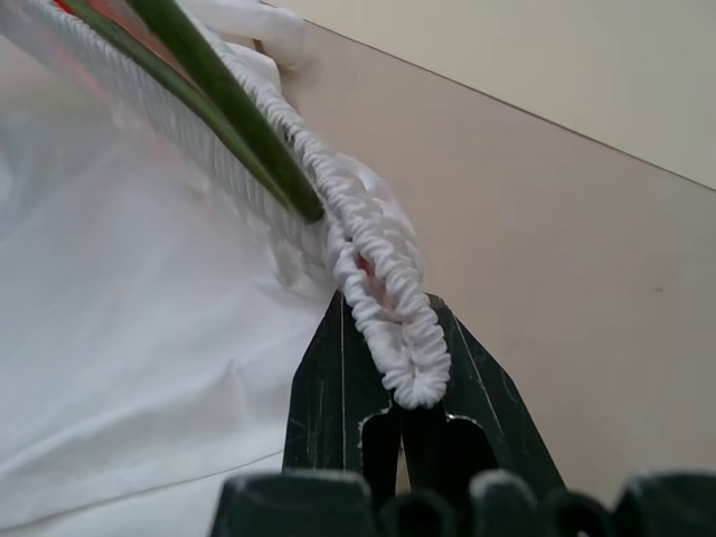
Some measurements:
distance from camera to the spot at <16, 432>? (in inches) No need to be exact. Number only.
7
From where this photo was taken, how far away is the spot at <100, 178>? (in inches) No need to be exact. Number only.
9
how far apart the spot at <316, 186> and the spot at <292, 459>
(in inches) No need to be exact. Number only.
2
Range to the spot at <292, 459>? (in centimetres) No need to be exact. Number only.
5
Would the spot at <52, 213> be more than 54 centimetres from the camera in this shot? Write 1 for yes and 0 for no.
0
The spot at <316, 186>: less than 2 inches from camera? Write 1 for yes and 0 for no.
0
